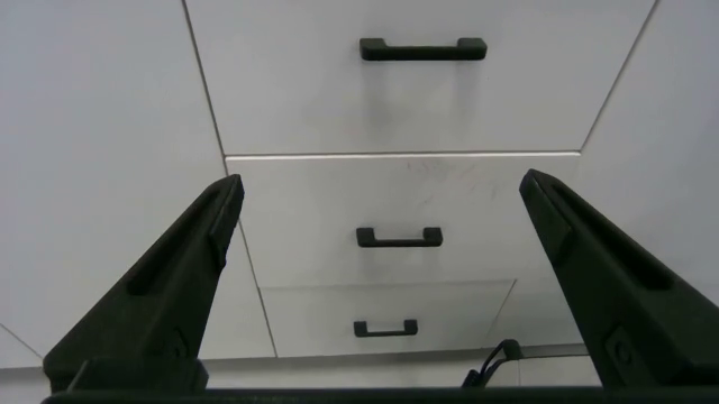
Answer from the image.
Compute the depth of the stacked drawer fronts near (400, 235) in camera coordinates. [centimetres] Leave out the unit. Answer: 43.2
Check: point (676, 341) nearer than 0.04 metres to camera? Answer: No
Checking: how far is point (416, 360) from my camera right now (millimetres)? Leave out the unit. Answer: 690
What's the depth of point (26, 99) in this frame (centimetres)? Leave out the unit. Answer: 29.4
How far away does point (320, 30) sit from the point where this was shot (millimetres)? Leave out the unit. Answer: 279
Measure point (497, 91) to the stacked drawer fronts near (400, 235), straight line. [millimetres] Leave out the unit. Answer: 187
